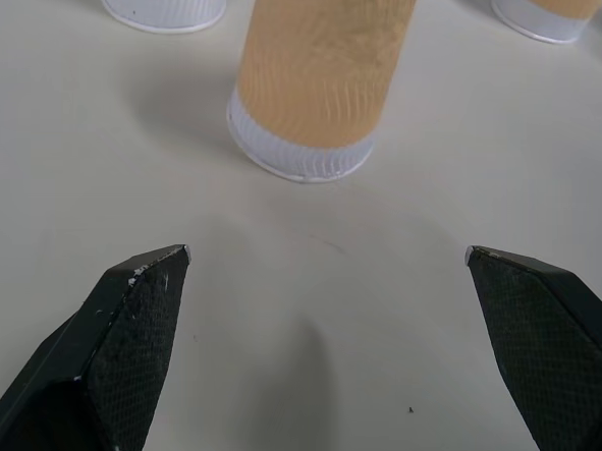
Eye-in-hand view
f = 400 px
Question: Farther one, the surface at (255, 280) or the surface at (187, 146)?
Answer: The surface at (187, 146) sits farther back.

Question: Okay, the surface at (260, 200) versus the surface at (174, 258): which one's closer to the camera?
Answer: The surface at (174, 258) is closer to the camera.

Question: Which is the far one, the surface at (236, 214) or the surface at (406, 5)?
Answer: The surface at (236, 214), it's more distant.

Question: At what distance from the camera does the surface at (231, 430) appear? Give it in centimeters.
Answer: Around 11.4 cm.

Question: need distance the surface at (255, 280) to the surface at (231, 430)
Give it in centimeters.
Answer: approx 5.1 cm

